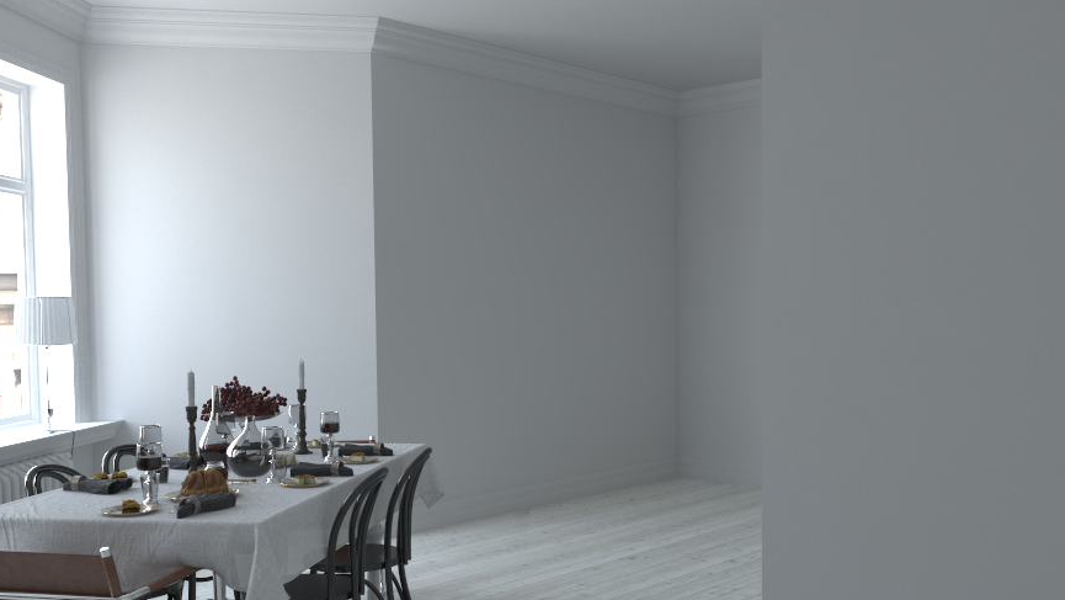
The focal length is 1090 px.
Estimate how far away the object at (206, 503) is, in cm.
362.3
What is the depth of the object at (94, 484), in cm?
403.1
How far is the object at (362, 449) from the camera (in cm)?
501.2
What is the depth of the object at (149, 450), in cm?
432.9
